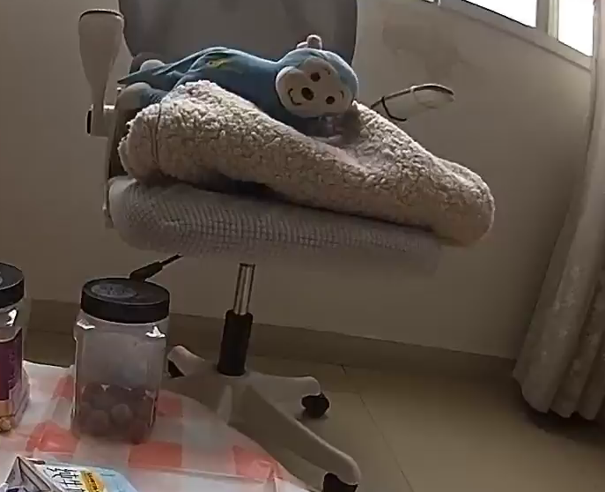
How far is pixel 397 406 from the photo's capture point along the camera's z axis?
139.1 centimetres

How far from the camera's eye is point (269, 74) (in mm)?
767

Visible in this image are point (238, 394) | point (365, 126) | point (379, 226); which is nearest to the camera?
point (379, 226)

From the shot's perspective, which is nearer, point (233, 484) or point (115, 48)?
point (233, 484)

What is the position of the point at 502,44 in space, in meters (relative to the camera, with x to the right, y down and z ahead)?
(0.638, -0.623, 1.507)

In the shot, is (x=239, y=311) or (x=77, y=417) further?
(x=239, y=311)

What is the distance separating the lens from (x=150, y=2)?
99.3cm

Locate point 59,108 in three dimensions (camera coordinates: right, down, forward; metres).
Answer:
(-0.591, -0.373, 1.264)

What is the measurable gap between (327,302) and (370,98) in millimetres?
584

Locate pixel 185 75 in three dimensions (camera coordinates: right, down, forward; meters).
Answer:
(-0.166, -0.269, 0.807)

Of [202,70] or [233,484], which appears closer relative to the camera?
[233,484]

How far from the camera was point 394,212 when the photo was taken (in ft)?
2.452

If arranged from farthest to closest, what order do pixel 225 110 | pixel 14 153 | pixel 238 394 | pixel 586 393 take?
pixel 586 393
pixel 14 153
pixel 238 394
pixel 225 110

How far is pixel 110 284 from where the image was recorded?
22.13 inches

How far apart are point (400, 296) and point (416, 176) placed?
0.882 meters

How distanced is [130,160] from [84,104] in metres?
0.743

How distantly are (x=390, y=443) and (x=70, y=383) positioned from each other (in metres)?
0.807

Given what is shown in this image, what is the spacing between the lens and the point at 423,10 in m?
1.439

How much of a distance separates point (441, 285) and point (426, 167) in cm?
90.3

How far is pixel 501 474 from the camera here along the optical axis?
1.160 metres

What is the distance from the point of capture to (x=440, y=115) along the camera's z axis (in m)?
1.506

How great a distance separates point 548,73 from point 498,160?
361 millimetres

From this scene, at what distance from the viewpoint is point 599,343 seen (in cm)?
142.1
